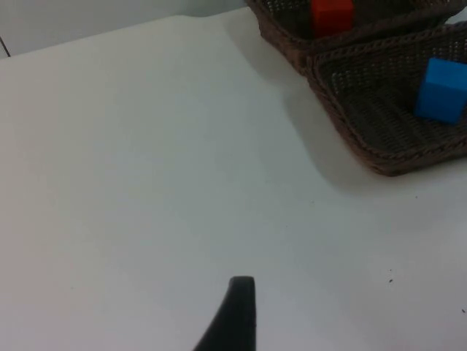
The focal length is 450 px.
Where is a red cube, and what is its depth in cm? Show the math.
Location: (332, 14)
Edge pixels: (311, 19), (352, 19)
Apparent size = 352 - 311 = 41 px
Real size ≈ 5.5 cm
Distance from the camera = focal length · real size / apparent size = 450 · 5.5 / 41 = 60.4 cm
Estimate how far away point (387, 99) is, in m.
0.567
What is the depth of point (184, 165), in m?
0.535
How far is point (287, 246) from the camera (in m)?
0.457
